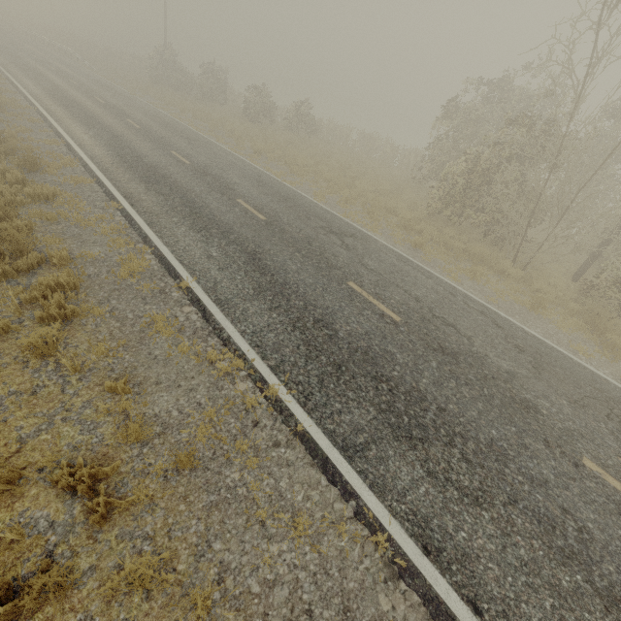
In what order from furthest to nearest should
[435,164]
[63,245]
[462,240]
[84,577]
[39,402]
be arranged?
[435,164] → [462,240] → [63,245] → [39,402] → [84,577]

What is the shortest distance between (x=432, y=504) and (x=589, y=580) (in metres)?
2.02

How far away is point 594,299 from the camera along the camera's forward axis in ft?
37.9

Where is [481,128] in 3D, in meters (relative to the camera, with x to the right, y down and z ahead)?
(9.22, -9.80, 16.72)

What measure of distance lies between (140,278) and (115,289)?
0.60 m

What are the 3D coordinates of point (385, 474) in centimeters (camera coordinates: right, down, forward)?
(110, 240, 453)

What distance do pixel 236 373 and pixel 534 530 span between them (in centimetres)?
497

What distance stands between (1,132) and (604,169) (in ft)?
82.2

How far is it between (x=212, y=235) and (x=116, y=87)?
1032 inches

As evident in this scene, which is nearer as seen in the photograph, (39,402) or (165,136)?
(39,402)

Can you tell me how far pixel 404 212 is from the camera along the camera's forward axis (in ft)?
45.3

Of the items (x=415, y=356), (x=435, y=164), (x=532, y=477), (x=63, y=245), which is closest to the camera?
(x=532, y=477)

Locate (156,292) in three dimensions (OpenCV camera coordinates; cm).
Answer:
(-342, -40, 690)

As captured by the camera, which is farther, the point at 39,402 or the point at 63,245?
the point at 63,245

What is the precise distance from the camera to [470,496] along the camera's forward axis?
177 inches

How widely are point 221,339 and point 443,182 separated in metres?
13.5

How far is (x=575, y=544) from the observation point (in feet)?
13.9

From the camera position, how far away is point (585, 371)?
770 cm

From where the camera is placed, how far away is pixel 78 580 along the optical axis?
10.4 ft

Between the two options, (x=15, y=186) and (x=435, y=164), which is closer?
(x=15, y=186)

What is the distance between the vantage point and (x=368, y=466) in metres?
4.59

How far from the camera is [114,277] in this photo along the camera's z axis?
7016mm
